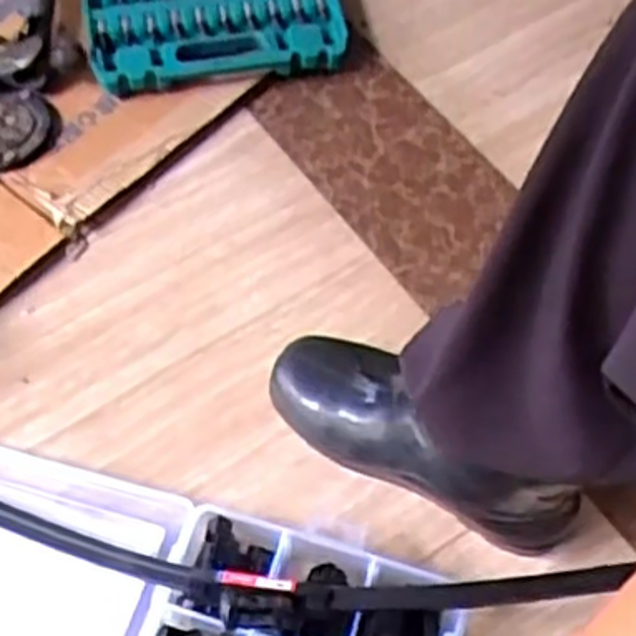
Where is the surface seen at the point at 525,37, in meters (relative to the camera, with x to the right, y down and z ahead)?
(0.215, -0.291, 1.031)

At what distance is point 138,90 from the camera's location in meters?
0.922

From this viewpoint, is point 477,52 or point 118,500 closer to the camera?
point 118,500

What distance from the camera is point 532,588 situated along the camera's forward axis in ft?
2.224

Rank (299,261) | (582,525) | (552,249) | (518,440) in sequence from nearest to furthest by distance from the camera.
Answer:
1. (552,249)
2. (518,440)
3. (582,525)
4. (299,261)

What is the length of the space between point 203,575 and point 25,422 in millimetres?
215

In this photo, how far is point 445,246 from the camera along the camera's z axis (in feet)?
2.881

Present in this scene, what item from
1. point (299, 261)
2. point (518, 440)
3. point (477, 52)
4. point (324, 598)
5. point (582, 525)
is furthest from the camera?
point (477, 52)

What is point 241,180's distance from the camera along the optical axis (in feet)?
2.989

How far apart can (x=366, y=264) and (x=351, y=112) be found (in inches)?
6.43

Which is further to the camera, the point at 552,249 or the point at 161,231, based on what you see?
the point at 161,231

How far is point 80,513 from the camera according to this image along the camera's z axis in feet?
2.419

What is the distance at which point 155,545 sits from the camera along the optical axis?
2.377 ft

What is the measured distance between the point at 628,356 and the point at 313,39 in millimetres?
587

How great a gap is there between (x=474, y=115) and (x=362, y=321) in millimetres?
245

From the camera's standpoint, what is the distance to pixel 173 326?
83.0 cm

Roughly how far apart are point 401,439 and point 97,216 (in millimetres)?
349

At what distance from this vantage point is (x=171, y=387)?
0.802m

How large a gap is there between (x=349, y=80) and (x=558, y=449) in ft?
1.724

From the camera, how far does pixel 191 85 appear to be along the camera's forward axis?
36.84 inches

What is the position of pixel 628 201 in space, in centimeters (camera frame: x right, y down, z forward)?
(13.4, -5.0, 43.3)

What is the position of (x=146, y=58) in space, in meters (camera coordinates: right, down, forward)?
(-0.162, -0.246, 0.930)

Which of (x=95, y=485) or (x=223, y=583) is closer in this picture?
(x=223, y=583)
